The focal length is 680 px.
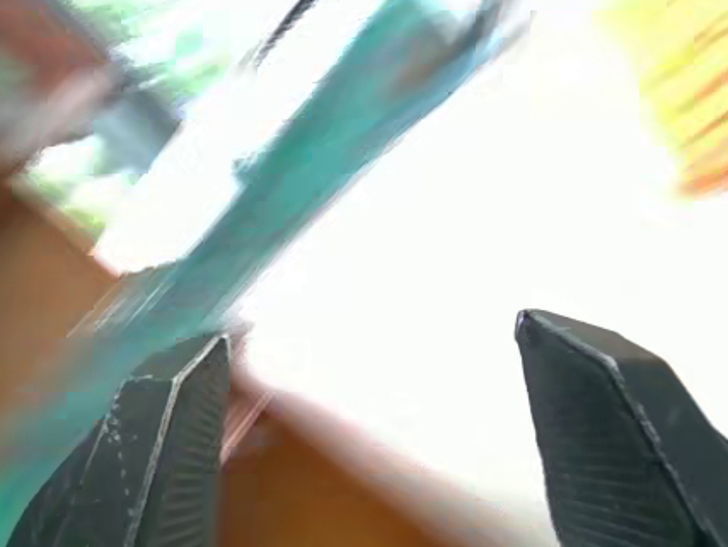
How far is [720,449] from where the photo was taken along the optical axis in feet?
0.223

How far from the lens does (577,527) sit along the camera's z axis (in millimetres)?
83

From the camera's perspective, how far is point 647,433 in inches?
2.68

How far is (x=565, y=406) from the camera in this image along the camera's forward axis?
87 millimetres

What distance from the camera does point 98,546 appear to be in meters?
0.056

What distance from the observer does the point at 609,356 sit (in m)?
0.078

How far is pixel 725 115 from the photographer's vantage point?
12.68 inches

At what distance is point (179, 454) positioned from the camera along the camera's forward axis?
0.071 metres

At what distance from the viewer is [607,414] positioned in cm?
7.4
